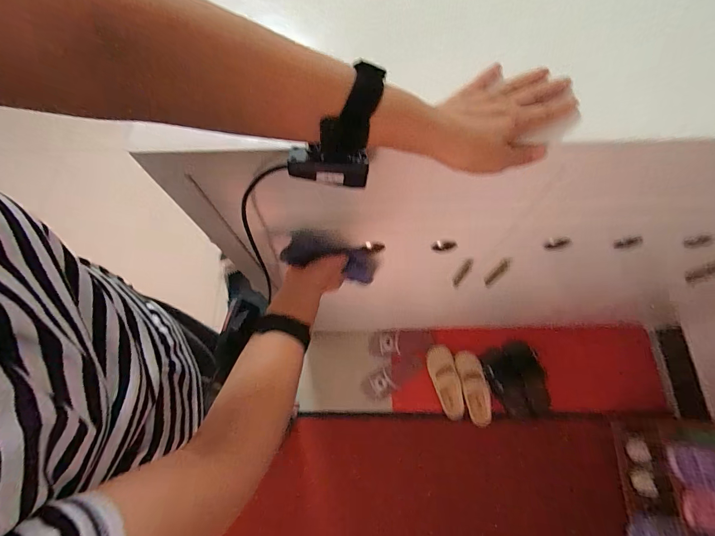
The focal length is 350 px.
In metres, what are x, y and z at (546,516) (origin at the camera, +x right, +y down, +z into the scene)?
(0.622, 0.818, 1.152)

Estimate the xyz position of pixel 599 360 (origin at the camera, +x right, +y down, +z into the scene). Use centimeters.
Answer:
(77.5, 29.5, 112.1)

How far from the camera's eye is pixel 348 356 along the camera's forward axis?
1.139 metres

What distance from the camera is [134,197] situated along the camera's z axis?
64.5 cm

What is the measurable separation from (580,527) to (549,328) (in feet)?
2.023

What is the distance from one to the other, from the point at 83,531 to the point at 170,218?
59.9cm

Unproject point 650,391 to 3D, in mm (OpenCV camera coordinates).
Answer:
(862, 365, 1033)

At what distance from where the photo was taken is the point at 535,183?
1.243 feet

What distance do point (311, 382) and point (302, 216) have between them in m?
0.829

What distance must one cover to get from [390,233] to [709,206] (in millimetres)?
388

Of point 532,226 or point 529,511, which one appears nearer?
point 532,226

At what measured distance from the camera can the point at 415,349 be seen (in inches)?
44.33

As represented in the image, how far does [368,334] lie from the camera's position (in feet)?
3.683

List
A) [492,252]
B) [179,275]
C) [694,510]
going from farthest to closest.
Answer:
[694,510] → [179,275] → [492,252]

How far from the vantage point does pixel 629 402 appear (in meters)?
1.061

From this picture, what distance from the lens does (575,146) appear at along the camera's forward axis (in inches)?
12.56

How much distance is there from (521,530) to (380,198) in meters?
1.336

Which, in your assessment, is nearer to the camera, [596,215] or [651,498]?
[596,215]

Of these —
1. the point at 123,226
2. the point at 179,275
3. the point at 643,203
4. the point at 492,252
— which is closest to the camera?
the point at 643,203

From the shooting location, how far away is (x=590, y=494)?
3.604ft

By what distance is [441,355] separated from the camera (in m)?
1.106

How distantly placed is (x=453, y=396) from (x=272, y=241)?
840 millimetres

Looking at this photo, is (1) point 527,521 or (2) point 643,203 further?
(1) point 527,521
